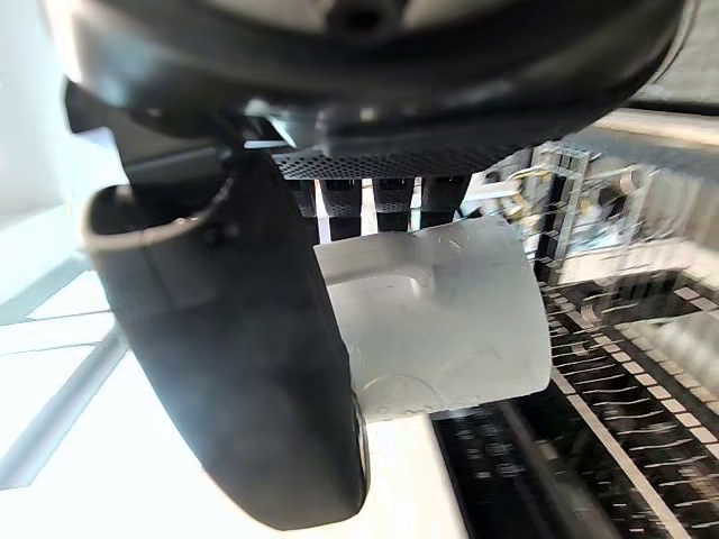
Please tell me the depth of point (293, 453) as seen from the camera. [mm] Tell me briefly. The z-distance from the camera to point (293, 453) is 65 mm.
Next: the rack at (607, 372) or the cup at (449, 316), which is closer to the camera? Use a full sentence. Looking at the rack at (607, 372) and the cup at (449, 316), the camera sits closer to the cup.
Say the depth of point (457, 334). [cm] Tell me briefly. Point (457, 334) has a depth from the camera of 8.6 cm.
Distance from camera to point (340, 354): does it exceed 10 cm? no
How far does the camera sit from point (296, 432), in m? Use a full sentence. Relative to the camera, point (296, 432) sits at a depth of 0.063 m.
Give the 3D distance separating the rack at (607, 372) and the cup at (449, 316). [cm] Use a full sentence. The actual distance between the rack at (607, 372) and the cup at (449, 316) is close to 52.5 cm.
